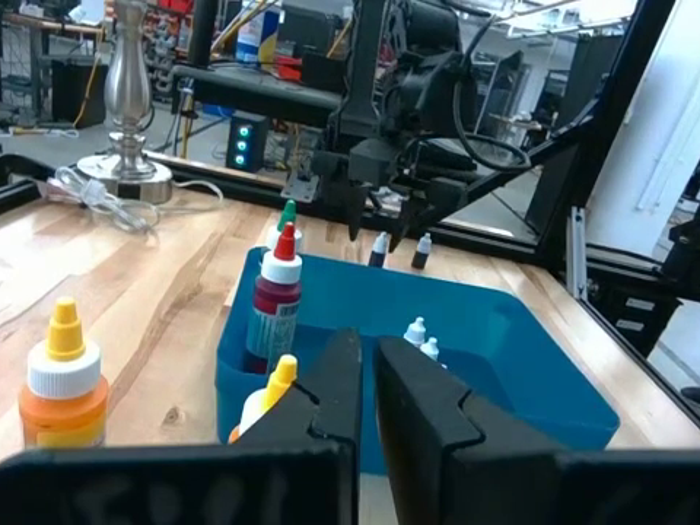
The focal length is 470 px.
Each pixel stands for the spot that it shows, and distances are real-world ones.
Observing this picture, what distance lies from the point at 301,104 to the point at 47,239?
0.55 meters

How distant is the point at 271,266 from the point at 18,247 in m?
0.32

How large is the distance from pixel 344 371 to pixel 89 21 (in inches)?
175.69

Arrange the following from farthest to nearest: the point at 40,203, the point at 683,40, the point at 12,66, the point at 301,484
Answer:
the point at 12,66
the point at 683,40
the point at 40,203
the point at 301,484

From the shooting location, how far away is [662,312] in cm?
83.9

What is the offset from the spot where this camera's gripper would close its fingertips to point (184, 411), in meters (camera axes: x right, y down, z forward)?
(-0.123, 0.086, 0.218)

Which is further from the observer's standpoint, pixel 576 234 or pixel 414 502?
pixel 576 234

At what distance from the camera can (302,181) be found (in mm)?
823

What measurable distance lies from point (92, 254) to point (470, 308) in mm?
394

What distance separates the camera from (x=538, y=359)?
40.7 centimetres

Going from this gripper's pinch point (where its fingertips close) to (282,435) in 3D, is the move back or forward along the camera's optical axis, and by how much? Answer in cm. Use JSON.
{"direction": "back", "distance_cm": 5.1}

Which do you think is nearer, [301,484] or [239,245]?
[301,484]

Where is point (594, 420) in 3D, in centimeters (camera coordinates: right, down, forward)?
(16.9, 11.0, 33.1)

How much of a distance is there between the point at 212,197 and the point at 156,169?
0.292 ft

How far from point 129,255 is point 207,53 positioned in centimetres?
74.5

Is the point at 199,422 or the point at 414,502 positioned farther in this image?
the point at 199,422

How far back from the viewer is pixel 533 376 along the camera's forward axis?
412 millimetres

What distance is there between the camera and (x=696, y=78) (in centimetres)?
291.2

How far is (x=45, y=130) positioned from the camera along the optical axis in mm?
3289

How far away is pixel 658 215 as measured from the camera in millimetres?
3170

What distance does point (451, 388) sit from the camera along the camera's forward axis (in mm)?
76

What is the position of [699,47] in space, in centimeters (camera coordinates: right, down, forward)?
(207.5, -128.1, 289.1)

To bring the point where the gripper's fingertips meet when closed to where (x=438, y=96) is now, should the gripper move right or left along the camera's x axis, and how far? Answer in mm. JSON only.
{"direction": "right", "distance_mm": 82}

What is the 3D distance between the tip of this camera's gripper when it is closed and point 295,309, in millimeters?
239

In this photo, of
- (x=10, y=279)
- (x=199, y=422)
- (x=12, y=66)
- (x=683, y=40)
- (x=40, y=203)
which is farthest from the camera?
(x=12, y=66)

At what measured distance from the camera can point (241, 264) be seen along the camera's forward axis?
0.55 meters

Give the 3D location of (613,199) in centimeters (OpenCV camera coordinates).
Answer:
(182.2, -44.0, 334.5)
